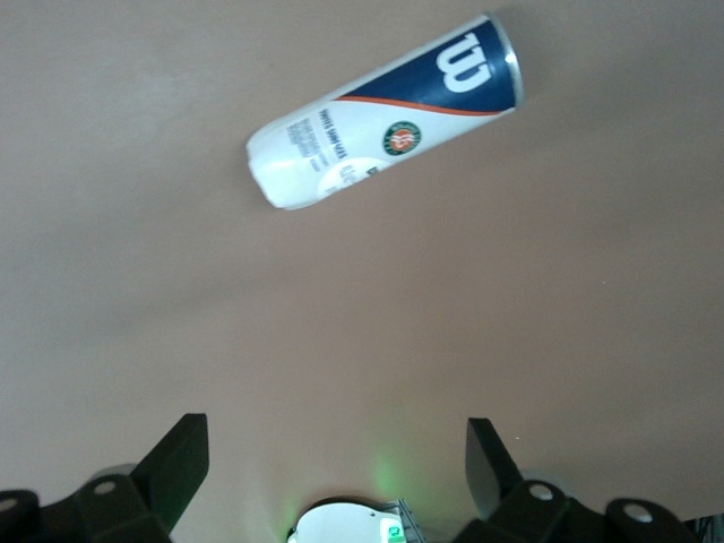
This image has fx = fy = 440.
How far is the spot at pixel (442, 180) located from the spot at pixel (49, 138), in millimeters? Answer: 364
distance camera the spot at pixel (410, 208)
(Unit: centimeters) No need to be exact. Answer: 43
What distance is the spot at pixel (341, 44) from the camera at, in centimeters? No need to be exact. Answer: 36
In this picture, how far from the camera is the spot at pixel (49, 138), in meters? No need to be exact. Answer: 0.40
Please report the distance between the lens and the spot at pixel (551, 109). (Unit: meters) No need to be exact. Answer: 0.39
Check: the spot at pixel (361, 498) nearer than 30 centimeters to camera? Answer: no
